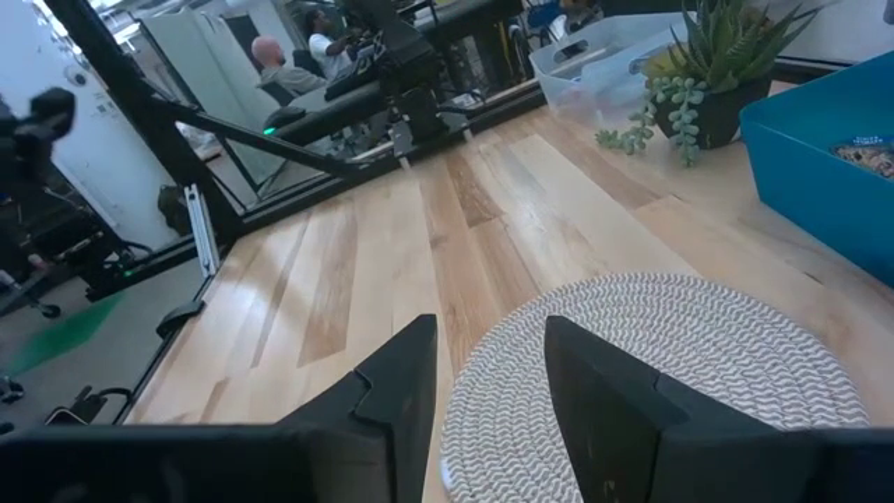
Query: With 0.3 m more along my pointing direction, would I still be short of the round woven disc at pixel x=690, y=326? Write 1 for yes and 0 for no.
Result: 0
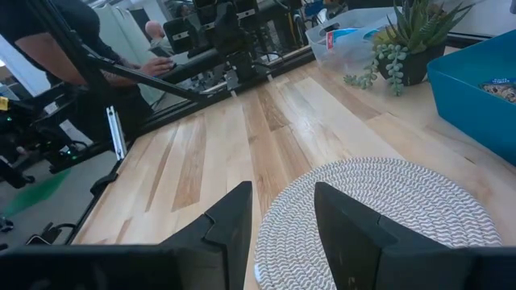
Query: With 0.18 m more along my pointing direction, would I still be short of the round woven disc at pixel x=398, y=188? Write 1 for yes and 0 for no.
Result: 0
